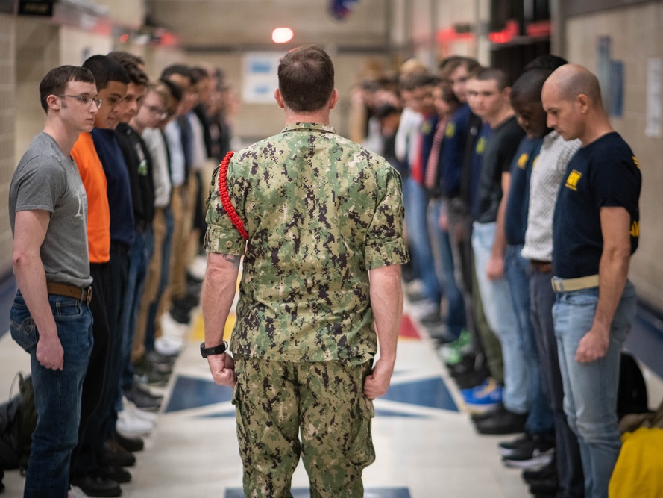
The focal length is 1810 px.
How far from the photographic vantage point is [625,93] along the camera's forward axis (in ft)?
47.1

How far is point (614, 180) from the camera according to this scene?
6035 mm

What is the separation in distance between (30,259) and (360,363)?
1.15 m

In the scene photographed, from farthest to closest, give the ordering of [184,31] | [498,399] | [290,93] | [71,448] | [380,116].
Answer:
[184,31], [380,116], [498,399], [71,448], [290,93]

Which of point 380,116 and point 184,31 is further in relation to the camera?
point 184,31

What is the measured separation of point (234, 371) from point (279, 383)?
0.26 metres

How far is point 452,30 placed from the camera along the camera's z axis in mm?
26109

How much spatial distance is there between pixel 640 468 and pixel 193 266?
13.0 m

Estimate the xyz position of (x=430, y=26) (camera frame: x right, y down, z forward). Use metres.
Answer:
(1.68, -3.75, 30.56)

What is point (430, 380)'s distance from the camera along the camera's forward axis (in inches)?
454

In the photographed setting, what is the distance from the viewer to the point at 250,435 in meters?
5.24

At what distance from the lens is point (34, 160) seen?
568cm

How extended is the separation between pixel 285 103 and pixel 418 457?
413cm

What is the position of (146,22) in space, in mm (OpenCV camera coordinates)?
(-3413, -4183, 33349)

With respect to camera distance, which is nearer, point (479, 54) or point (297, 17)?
point (479, 54)

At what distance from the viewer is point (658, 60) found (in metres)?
12.8

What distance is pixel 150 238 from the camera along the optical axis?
10.0m

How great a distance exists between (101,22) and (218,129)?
12.6ft

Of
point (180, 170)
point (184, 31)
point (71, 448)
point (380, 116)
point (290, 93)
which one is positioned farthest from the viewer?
point (184, 31)

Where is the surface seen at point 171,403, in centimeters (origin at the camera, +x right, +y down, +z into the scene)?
(-93, 90, 1054)

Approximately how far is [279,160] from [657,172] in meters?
8.32

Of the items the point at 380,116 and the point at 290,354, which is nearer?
the point at 290,354

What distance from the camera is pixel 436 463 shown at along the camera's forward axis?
8707 millimetres
